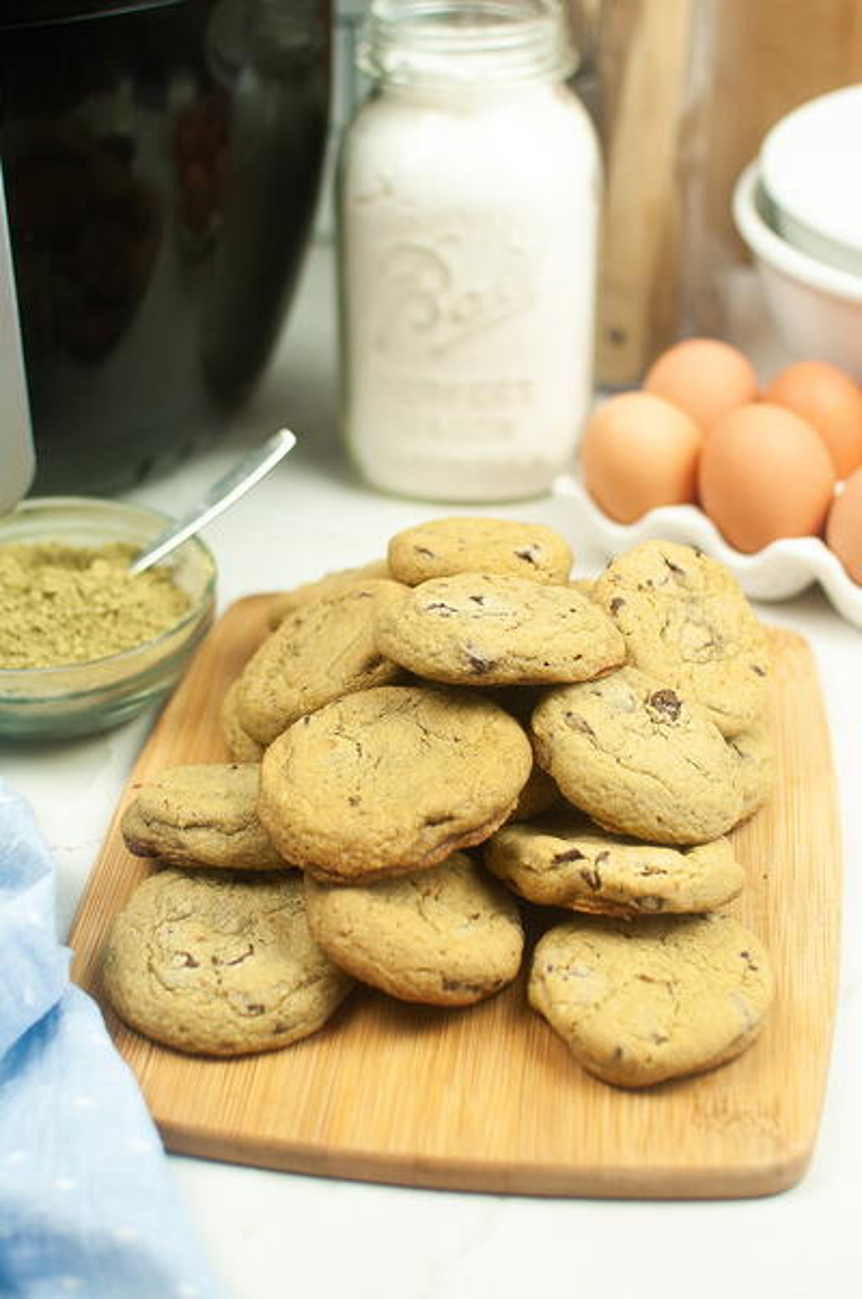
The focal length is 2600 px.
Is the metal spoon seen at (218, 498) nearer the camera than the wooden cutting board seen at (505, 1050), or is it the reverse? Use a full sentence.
Of the metal spoon seen at (218, 498) and the wooden cutting board seen at (505, 1050), nearest the camera position is the wooden cutting board.
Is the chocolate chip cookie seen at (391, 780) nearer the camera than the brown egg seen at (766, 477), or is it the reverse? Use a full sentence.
Of the chocolate chip cookie seen at (391, 780) and the brown egg seen at (766, 477), nearest the camera position is the chocolate chip cookie.
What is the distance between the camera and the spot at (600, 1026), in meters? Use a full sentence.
Relative to the camera, the spot at (600, 1026) sits at a depth of 0.683m.
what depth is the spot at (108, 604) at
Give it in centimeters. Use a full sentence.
The spot at (108, 604) has a depth from the camera of 84.6cm.
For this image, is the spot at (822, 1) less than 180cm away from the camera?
yes
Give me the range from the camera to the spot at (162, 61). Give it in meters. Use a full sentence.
From where the picture was taken, the spot at (162, 61) is about 0.860m away.
